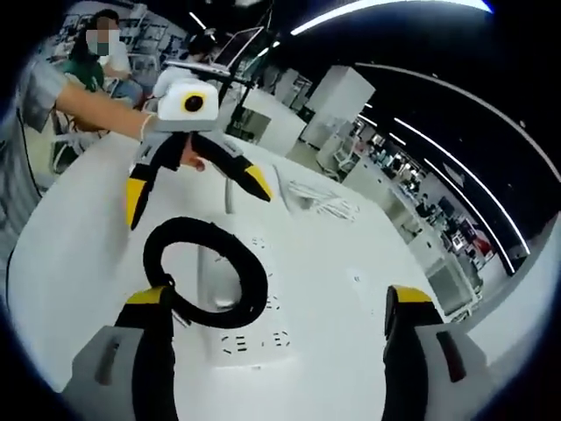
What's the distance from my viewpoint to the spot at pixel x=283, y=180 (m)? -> About 0.510 m from the camera.
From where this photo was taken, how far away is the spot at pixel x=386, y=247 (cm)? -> It's 56.0 cm away.
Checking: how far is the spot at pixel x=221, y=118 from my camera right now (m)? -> Around 1.674 m.
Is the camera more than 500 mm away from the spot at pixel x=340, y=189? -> Yes
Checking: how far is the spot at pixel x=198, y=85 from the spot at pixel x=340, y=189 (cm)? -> Just about 66.7 cm.
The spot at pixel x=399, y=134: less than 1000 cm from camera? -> Yes
